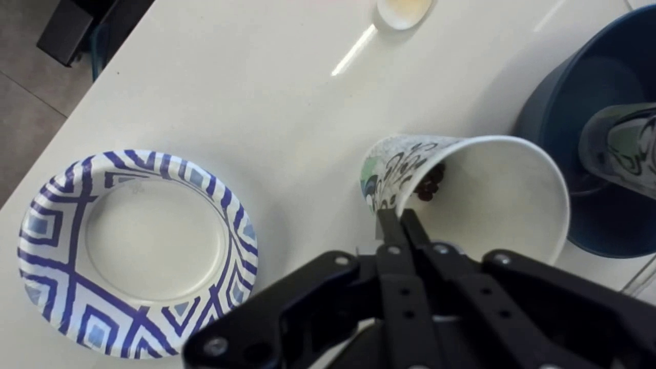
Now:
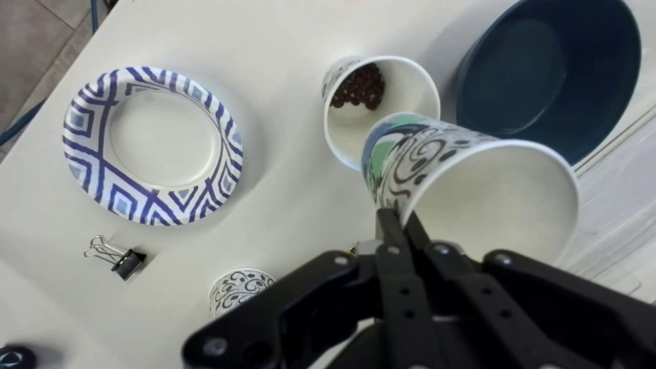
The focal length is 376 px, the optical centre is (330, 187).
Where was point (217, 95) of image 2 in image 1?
[223, 179]
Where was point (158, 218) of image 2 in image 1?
[145, 347]
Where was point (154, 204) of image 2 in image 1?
[141, 327]
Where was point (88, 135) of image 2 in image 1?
[54, 243]
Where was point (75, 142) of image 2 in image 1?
[34, 254]
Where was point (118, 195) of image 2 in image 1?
[92, 320]
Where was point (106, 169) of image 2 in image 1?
[79, 285]
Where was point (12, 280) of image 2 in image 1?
out of view
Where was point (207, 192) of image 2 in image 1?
[211, 306]
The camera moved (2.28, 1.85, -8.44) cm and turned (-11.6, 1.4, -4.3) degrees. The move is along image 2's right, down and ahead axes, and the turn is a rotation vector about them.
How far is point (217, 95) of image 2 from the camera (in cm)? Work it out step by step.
In image 1: (223, 179)
Lens distortion: small
With the camera's turn undone = (223, 179) rotated by (11.6, -1.4, 4.3) degrees = (214, 92)
Shift in x = 214 - 217 = -3 px, too small to triangulate
Depth ≈ 35.7 cm
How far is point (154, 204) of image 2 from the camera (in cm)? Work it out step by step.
In image 1: (141, 327)
Lens distortion: small
With the camera's turn undone = (141, 327) rotated by (11.6, -1.4, 4.3) degrees = (132, 233)
Shift in y = 233 - 204 = 29 px
Pixels from centre = 233 - 187 = 46 px
Depth = (focal length × move down - pixels from centre × move ahead) / shift = (376 × 1.85 - 46 × (-8.44)) / 29 = (695.6 - (-388.24)) / 29 = 1083.84 / 29 = 37.4 cm
